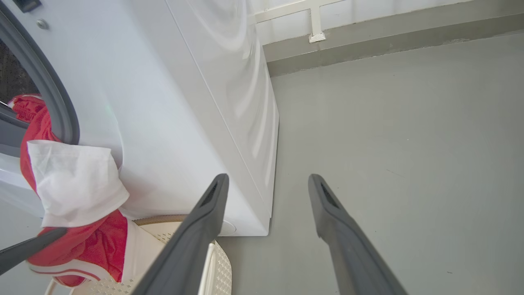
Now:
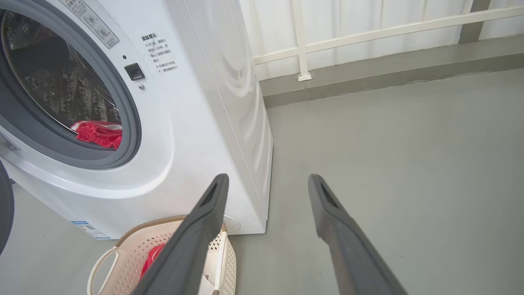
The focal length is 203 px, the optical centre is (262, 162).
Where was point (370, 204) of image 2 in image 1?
[404, 199]
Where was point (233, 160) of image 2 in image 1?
[214, 145]
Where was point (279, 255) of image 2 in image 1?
[286, 265]
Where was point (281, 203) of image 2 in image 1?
[287, 194]
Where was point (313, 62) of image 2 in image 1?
[328, 19]
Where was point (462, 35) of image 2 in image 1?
out of view
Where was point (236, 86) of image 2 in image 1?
[223, 34]
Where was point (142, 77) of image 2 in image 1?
[37, 4]
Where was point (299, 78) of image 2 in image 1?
[310, 39]
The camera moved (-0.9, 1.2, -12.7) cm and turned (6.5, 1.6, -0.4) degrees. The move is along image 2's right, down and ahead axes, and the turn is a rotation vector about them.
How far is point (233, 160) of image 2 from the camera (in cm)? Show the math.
Match in image 1: (214, 145)
Lens distortion: small
With the camera's turn undone = (214, 145) rotated by (-6.5, -1.6, 0.4) degrees = (208, 168)
Disparity in x = 208 − 233 = -25 px
Pixels from centre = 208 − 262 = -54 px
Depth = (focal length × move right − pixels from centre × move ahead) ÷ disparity = (203 × (-0.9) − (-54) × (-12.7)) ÷ (-25) = (-182.7 − 685.8) ÷ (-25) = -868.5 ÷ (-25) = 34.7 cm
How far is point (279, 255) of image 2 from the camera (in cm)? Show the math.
Match in image 1: (286, 265)
Lens distortion: small
With the camera's turn undone = (286, 265) rotated by (-6.5, -1.6, 0.4) degrees = (281, 296)
Disparity in y = 296 − 255 = 41 px
Pixels from centre = 296 − 162 = 134 px
Depth = (focal length × move down − pixels from centre × move ahead) ÷ disparity = (203 × 1.2 − 134 × (-12.7)) ÷ 41 = (243.6 − (-1701.8)) ÷ 41 = 1945.4 ÷ 41 = 47.4 cm
